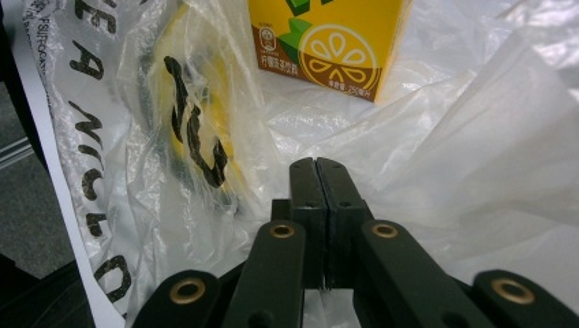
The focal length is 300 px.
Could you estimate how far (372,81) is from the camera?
127 millimetres

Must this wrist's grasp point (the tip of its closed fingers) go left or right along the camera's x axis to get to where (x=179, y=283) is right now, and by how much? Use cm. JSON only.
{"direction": "left", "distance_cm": 2.9}

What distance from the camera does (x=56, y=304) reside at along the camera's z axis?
267mm

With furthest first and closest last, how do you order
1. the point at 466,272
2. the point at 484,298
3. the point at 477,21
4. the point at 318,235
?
the point at 477,21
the point at 466,272
the point at 318,235
the point at 484,298

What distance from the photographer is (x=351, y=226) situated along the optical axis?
2.95 inches

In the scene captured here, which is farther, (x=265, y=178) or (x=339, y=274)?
(x=265, y=178)

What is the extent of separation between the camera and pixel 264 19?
5.07 inches

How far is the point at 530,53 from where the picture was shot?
0.481 ft

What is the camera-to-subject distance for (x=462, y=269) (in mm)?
104

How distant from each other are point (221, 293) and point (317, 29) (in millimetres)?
104

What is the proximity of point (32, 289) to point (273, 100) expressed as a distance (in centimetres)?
32.2

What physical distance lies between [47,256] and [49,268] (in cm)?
4.1

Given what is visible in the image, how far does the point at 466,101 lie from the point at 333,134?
0.07 metres

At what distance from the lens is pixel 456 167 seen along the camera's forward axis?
121mm

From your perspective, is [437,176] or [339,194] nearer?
[339,194]

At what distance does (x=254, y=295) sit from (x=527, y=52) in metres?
0.18

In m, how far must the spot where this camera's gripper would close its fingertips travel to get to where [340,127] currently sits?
0.03

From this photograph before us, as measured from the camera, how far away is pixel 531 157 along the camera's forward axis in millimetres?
124

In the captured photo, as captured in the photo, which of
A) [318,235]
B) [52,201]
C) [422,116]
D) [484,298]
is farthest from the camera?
[52,201]

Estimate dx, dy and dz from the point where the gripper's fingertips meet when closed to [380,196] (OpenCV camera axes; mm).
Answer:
(27, 6, 4)

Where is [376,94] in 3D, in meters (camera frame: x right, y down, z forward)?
(0.039, -0.031, 0.132)

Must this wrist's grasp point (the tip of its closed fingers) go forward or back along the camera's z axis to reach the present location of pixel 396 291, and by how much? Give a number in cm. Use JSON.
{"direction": "back", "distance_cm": 6.1}

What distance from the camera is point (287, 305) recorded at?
0.05 meters

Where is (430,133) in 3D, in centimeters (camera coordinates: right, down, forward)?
(5.8, -1.2, 12.1)

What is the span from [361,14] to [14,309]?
37.0cm

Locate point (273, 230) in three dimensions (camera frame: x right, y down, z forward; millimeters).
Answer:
(-4, 16, 69)
